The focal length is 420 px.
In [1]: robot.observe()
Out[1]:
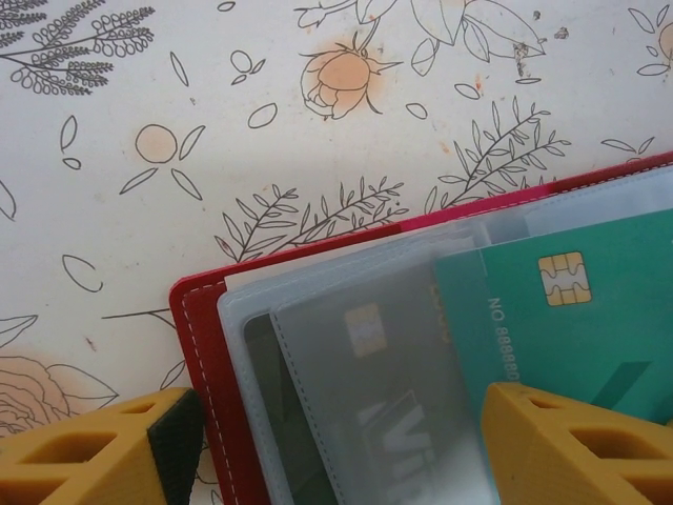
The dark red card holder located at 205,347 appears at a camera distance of 0.097 metres.
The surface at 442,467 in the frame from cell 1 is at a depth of 0.099 metres.
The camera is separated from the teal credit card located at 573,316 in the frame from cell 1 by 0.090 metres.
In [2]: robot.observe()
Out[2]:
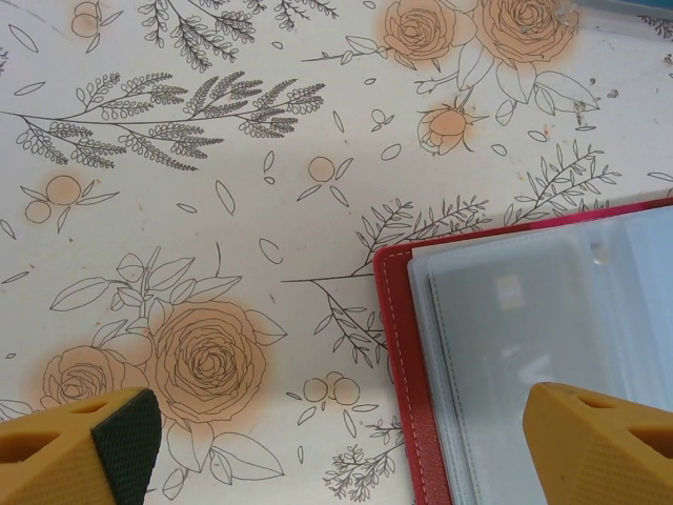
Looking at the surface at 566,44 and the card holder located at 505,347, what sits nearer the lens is the card holder located at 505,347.
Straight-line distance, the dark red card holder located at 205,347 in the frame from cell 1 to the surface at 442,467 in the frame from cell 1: 0.063 metres.
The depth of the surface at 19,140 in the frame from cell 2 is 0.143 metres.
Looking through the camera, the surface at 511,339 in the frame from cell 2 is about 0.134 metres away.
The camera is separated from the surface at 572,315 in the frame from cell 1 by 0.090 metres.
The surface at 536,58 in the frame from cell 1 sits 0.115 metres from the camera.
